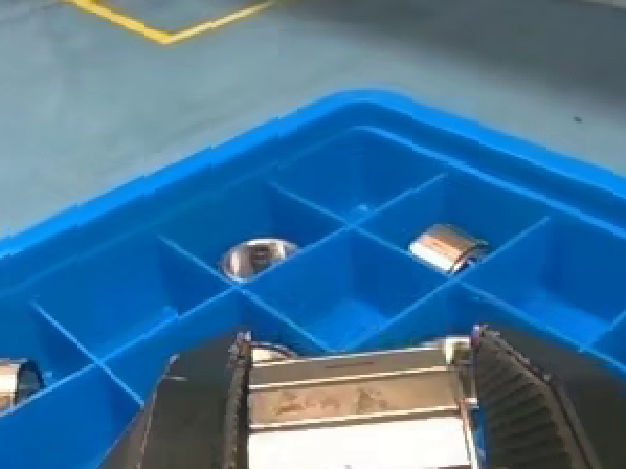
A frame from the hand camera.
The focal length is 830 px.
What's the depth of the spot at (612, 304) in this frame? It's 12.0 in away.
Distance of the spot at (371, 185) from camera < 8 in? no
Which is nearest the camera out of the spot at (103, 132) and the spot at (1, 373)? The spot at (1, 373) is nearer.
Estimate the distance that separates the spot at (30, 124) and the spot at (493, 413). About 19.6 in, straight-line.
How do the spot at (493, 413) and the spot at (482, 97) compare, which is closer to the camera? The spot at (493, 413) is closest.
